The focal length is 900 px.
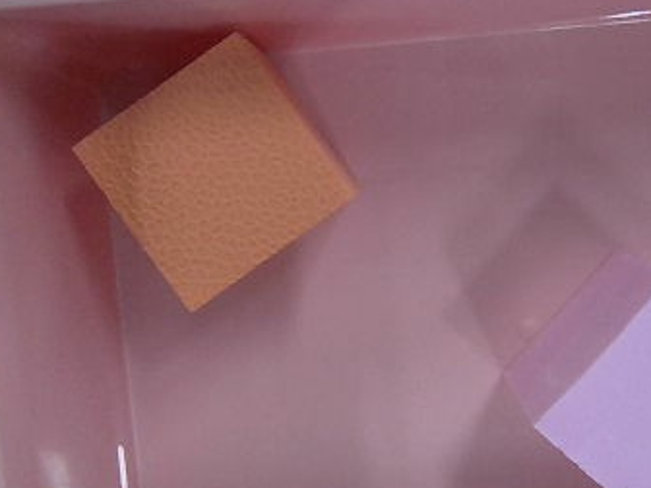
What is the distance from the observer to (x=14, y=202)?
0.870 ft

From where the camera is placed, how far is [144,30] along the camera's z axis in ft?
0.887

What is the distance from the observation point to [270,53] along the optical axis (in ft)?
1.073

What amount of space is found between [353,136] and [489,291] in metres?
0.077

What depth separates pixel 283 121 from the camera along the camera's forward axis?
0.884 feet

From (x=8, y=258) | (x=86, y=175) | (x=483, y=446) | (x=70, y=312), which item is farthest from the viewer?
(x=483, y=446)

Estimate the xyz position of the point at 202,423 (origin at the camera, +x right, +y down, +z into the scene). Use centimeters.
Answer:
(-4.6, 6.7, 34.4)

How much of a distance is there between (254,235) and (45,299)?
0.067 m

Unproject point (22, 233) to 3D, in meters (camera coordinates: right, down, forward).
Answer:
(-0.089, -0.003, 0.269)

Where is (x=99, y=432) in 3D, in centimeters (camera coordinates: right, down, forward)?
(-7.7, 6.5, 31.6)

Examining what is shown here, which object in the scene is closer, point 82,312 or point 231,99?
point 231,99

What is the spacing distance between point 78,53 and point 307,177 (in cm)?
8.8

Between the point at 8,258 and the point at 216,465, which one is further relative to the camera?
the point at 216,465

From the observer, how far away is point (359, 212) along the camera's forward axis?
0.332 metres

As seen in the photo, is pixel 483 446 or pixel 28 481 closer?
pixel 28 481

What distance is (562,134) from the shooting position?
325 millimetres

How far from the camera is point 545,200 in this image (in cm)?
32.8

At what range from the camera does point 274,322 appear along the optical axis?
1.110 feet

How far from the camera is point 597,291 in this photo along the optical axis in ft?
1.029

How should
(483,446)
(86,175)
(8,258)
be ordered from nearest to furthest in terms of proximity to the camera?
1. (8,258)
2. (86,175)
3. (483,446)

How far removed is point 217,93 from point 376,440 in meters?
0.148

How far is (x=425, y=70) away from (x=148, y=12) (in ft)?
0.373

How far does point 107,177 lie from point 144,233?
0.020 m
